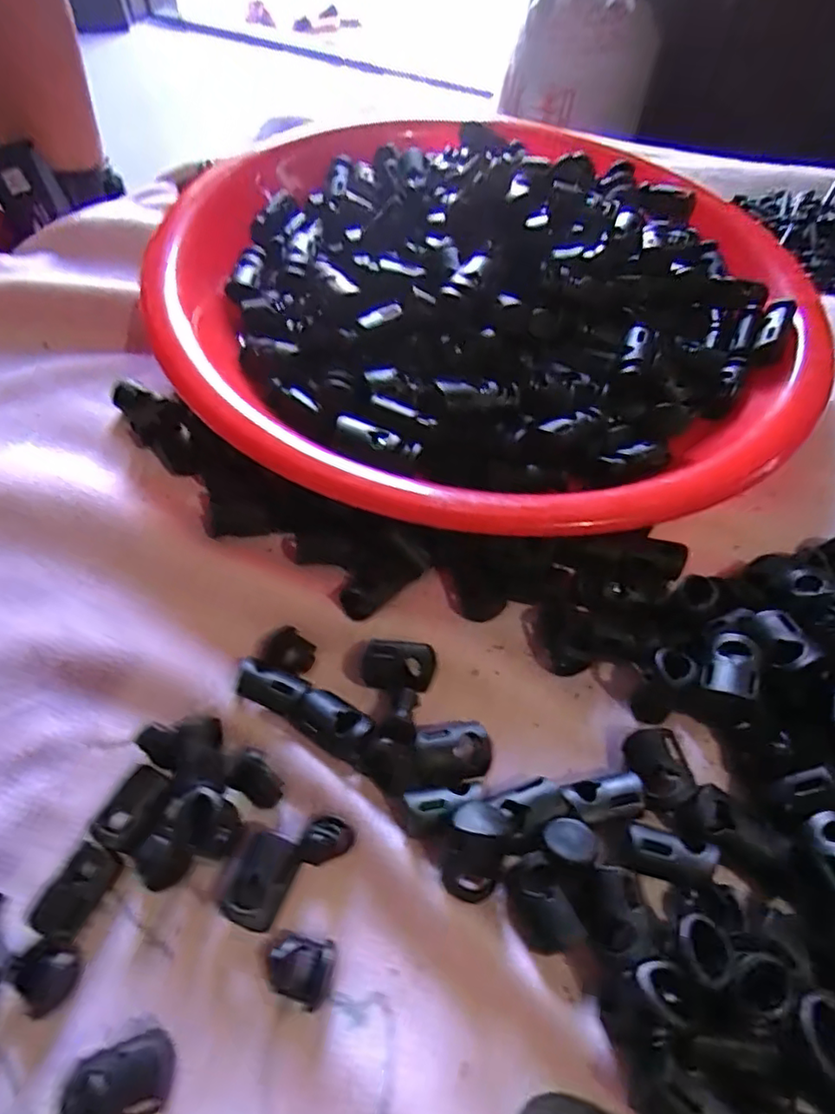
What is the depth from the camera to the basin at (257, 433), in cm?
23.4
